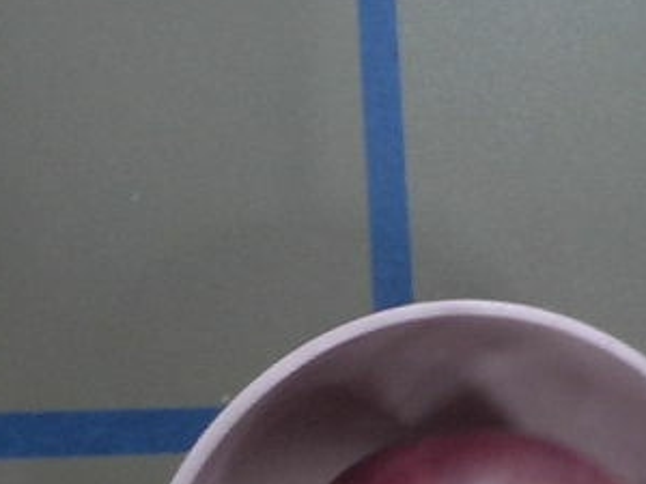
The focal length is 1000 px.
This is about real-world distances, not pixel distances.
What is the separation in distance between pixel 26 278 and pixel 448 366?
3.85 inches

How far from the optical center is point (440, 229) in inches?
9.53

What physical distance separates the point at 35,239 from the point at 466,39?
0.375ft

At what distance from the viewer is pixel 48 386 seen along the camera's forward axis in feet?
0.754

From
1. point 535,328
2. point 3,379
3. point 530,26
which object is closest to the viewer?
point 535,328

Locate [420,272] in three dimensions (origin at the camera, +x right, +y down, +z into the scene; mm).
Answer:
(23, 7, 240)

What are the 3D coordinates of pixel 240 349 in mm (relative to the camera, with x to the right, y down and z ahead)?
(-19, 24, 234)

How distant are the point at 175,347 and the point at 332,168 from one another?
2.17 inches

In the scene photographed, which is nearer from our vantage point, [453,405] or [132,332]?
[453,405]

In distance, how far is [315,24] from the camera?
0.248 metres

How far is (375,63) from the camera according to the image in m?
0.247

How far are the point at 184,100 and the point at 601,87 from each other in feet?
0.347

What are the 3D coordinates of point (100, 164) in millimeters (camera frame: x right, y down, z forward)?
(-52, -18, 239)

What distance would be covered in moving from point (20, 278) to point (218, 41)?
0.072 m

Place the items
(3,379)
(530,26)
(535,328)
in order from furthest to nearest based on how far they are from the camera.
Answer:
(530,26) → (3,379) → (535,328)

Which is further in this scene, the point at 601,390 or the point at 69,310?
the point at 69,310

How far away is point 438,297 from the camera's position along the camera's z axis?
239 mm

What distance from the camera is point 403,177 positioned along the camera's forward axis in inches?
9.57

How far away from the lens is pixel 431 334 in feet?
0.648

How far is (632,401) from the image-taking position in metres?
0.200

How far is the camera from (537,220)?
24.4cm

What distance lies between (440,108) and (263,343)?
7.2cm
